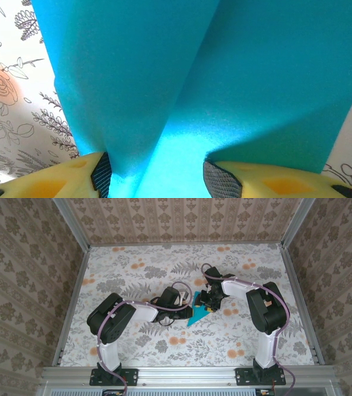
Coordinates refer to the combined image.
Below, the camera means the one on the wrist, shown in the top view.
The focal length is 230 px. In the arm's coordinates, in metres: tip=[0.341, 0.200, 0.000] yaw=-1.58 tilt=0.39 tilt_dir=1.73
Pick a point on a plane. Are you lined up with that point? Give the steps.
Plane: at (180, 50)
Going straight down, the gripper lands at: (167, 161)
Error right in the picture ≈ 0.005 m
Error up in the picture ≈ 0.050 m
Picture right, in the arm's axes = (cos(yaw), sin(yaw)) = (cos(-1.58), sin(-1.58)) = (-0.009, -1.000)
Picture up, in the arm's axes = (-sin(yaw), cos(yaw)) = (1.000, -0.009)
Move = error right × picture right + error up × picture up = 0.005 × (-0.009, -1.000) + 0.050 × (1.000, -0.009) = (0.050, -0.005) m
New position = tip + move = (0.341, 0.200) + (0.050, -0.005) = (0.391, 0.195) m
Distance to move = √(0.050² + (-0.005)²) = 0.050 m
Lined up (within 0.02 m)? 0.050 ≥ 0.02, so no
